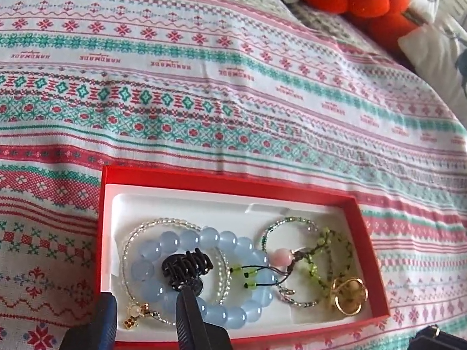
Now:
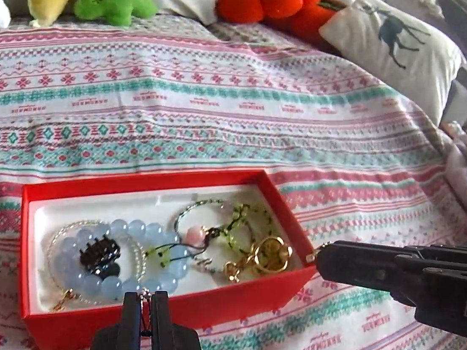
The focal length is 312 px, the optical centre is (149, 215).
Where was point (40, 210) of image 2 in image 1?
[119, 197]
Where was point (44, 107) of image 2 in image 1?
[118, 60]
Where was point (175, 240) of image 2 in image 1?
[264, 262]
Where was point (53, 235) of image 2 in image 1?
[131, 232]
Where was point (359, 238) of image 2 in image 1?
[409, 279]
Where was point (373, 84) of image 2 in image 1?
[447, 117]
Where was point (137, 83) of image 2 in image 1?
[225, 55]
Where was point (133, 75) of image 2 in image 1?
[220, 45]
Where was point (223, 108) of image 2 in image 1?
[307, 103]
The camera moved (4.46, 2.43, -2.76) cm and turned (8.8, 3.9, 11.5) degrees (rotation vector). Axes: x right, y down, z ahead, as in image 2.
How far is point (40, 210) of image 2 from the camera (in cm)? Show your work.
Match in image 1: (119, 197)
Lens distortion: too large to triangulate
Depth by eye ≈ 19.8 cm
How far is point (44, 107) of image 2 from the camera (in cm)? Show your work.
Match in image 1: (118, 60)
Lens distortion: too large to triangulate
Depth by eye ≈ 33.2 cm
